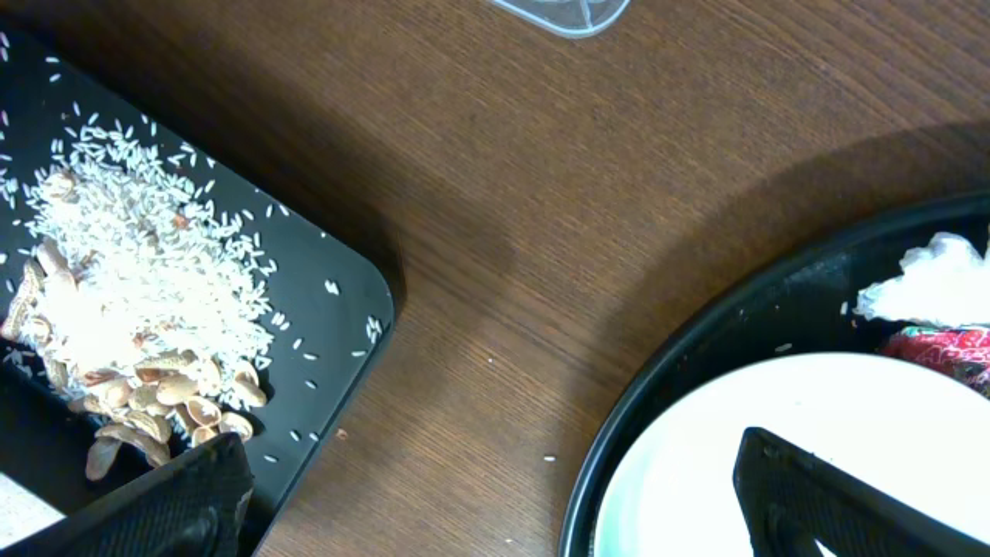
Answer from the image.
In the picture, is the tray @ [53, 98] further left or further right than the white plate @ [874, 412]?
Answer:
left
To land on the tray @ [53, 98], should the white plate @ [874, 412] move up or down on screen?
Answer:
up
